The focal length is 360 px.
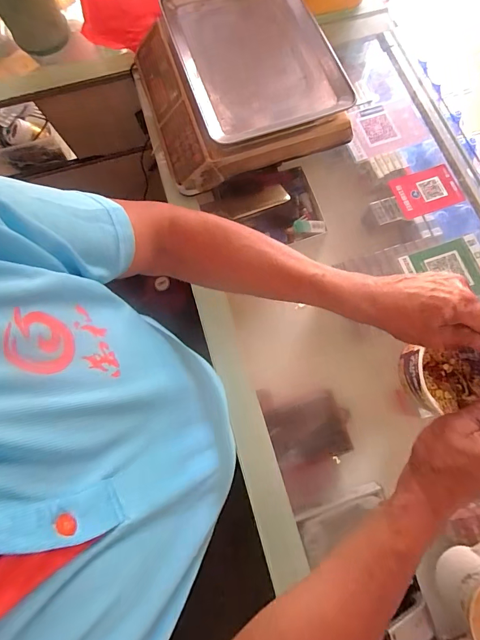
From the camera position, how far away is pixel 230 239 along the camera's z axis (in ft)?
1.219

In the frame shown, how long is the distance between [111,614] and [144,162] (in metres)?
0.901

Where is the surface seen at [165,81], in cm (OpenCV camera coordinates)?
(-13.1, -42.0, 57.4)

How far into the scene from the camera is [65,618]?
210mm

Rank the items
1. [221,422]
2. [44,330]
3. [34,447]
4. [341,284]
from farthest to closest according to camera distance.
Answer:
[221,422] > [341,284] > [44,330] > [34,447]

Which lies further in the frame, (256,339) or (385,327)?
(256,339)

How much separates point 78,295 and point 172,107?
0.459 metres

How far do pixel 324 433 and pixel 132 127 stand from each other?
2.557 feet

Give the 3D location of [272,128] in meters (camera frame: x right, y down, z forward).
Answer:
(0.049, -0.287, 0.492)

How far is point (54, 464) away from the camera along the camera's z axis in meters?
0.217

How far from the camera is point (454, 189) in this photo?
23.43 inches

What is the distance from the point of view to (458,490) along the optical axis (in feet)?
1.160

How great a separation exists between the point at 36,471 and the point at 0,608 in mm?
51

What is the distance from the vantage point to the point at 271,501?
589 mm

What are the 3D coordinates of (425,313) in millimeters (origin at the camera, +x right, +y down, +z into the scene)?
(181, -10, 348)

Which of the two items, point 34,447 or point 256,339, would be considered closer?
point 34,447

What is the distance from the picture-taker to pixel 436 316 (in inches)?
13.62

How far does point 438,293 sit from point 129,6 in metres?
0.747

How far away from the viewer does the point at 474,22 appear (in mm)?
1362

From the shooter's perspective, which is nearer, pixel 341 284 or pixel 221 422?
pixel 341 284

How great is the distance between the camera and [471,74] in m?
1.504

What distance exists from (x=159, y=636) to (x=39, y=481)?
0.525 ft

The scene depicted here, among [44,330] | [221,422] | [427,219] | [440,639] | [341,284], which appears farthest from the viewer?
[427,219]
